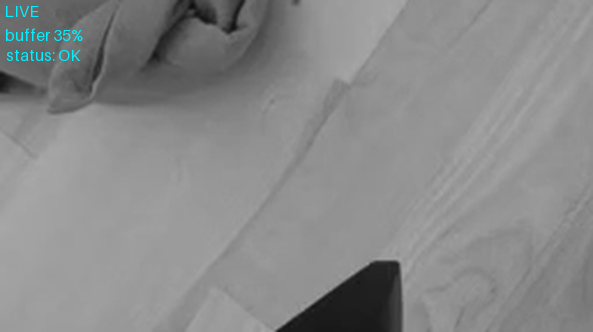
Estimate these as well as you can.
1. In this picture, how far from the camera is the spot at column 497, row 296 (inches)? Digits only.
10.0
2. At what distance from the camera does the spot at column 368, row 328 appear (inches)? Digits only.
3.3
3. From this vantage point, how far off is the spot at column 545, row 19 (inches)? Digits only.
10.1
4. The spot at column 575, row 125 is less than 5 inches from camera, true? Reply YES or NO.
NO
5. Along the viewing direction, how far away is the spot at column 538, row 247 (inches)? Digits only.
9.9
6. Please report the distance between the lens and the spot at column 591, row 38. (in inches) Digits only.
9.8
